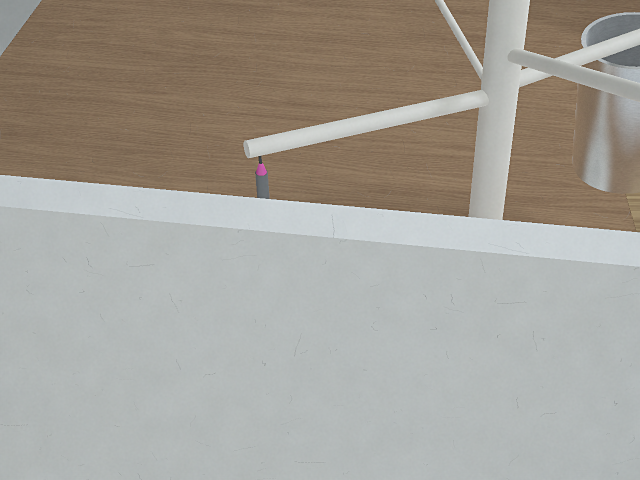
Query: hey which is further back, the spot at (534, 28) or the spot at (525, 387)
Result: the spot at (534, 28)
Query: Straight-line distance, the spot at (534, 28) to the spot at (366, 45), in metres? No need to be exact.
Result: ~0.18 meters
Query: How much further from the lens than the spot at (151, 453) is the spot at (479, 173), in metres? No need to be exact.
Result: ~0.18 meters
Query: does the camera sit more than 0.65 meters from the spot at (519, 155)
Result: yes
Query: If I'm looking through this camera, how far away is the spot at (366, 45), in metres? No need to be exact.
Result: ~1.08 meters
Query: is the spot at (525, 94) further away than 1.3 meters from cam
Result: no
